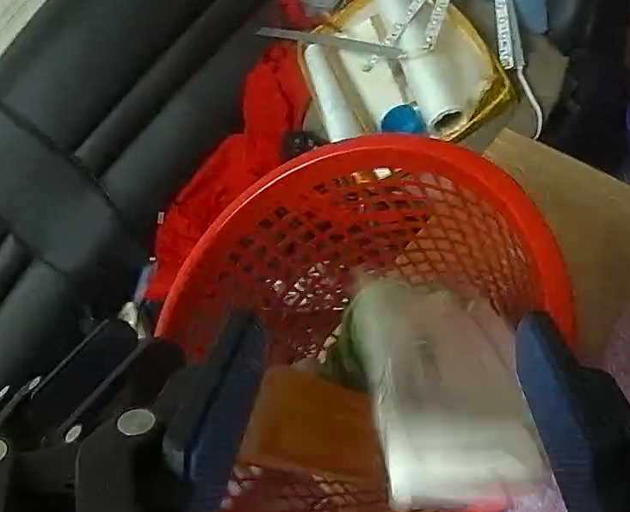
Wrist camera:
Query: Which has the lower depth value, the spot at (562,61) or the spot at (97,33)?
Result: the spot at (562,61)
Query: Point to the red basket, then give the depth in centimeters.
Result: (262,242), 30.0 centimeters
